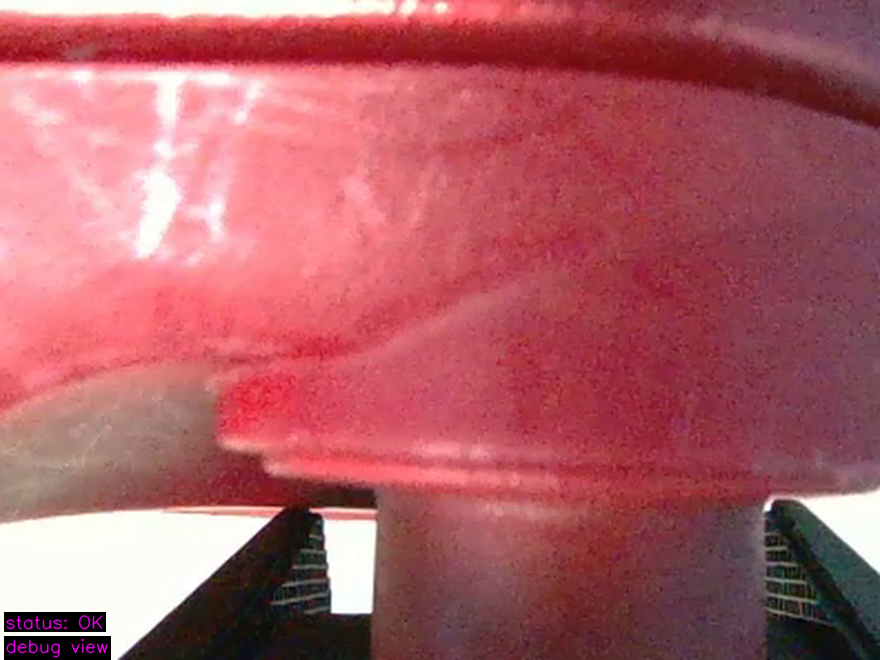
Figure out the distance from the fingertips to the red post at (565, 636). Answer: About 4.0 centimeters.
